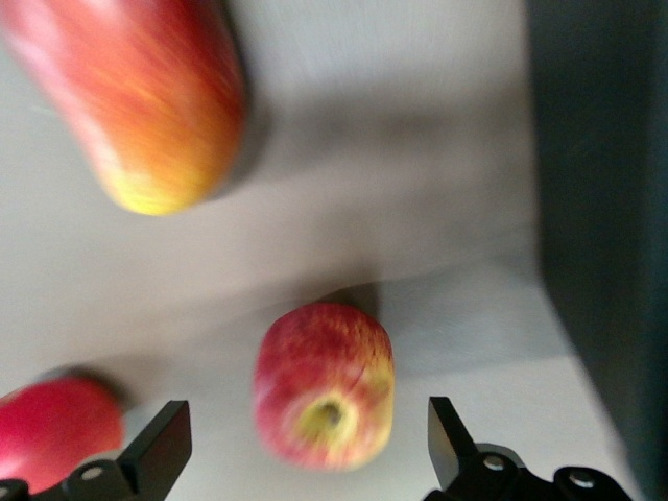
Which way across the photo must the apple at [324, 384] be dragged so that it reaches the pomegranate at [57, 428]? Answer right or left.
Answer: left
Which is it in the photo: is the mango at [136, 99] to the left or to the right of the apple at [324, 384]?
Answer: left
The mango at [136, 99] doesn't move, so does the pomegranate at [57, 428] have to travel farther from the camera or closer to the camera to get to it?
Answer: closer
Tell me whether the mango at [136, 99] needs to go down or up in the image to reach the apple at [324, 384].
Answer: down
